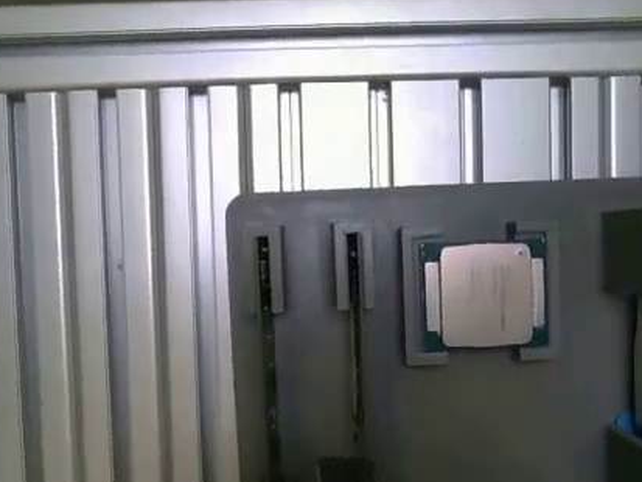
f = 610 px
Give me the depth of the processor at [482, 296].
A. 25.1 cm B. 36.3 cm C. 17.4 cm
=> A
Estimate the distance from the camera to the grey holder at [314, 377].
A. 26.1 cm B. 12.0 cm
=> A
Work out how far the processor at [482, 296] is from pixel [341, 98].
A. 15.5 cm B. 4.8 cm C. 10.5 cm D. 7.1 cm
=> C
